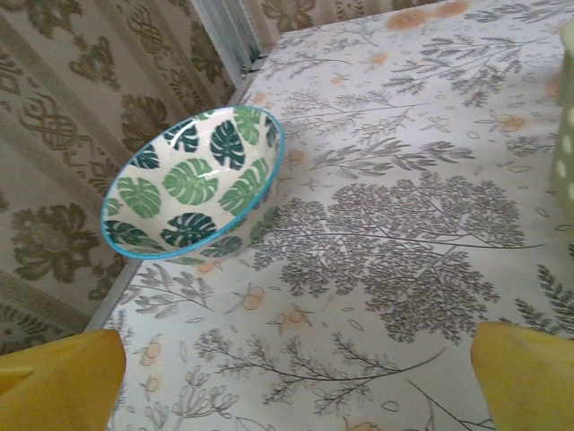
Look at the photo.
You point straight at the pale green basket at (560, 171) after moving 5 inches right and 1 inch up.
The left-right offset of the bowl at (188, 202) with respect to the end effector is 3 inches left.
Ignoring sideways offset, the bowl is ahead of the fingertips along the gripper's axis by 7 inches.
